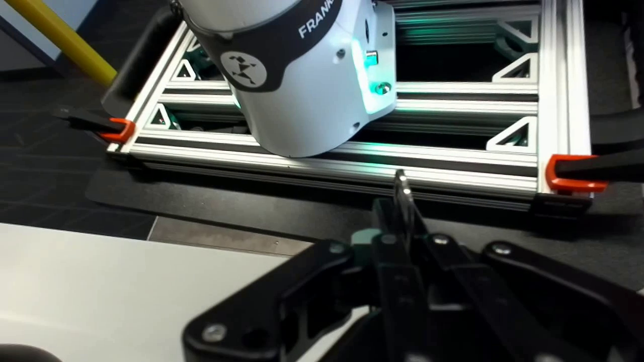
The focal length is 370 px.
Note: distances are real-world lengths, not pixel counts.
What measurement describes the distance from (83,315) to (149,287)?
0.235 ft

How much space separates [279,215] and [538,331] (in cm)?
32.4

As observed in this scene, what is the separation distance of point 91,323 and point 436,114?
0.38m

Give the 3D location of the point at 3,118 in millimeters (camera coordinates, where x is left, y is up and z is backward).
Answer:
(2115, 418, -2433)

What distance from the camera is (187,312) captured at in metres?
0.32

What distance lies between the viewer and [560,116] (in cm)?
31.5

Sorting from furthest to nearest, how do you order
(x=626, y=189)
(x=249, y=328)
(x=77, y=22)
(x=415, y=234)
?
(x=77, y=22) → (x=626, y=189) → (x=415, y=234) → (x=249, y=328)

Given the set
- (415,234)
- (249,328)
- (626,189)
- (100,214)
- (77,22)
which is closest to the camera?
(249,328)

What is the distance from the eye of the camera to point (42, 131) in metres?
2.23

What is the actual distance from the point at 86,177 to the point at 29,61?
4.520 feet

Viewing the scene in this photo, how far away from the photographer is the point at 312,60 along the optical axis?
285 mm

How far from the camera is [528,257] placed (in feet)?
0.38

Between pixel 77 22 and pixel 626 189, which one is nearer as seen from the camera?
pixel 626 189

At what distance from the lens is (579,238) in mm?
298

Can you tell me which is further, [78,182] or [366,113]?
[78,182]

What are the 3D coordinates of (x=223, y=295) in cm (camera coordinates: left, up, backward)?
(8.7, -9.8, -31.7)

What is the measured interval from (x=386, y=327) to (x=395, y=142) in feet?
1.06

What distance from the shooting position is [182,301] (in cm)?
32.5

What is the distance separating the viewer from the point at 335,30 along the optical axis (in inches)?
11.29

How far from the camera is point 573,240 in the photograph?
0.982ft

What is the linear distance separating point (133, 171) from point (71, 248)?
0.12 meters

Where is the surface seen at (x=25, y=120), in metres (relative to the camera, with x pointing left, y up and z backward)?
(1.898, 0.394, -2.348)

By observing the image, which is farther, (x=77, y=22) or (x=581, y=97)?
(x=77, y=22)
